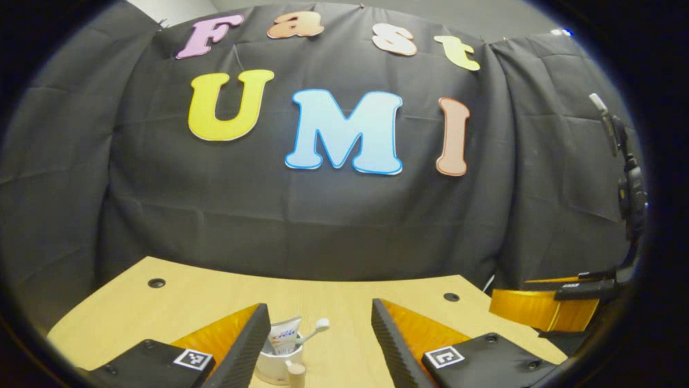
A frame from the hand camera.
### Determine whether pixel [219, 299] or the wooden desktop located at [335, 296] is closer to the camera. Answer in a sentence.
That would be pixel [219, 299].

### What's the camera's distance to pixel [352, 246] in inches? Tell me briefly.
Roughly 30.6 inches from the viewpoint.

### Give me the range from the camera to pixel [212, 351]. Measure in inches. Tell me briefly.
Looks like 2.5 inches.

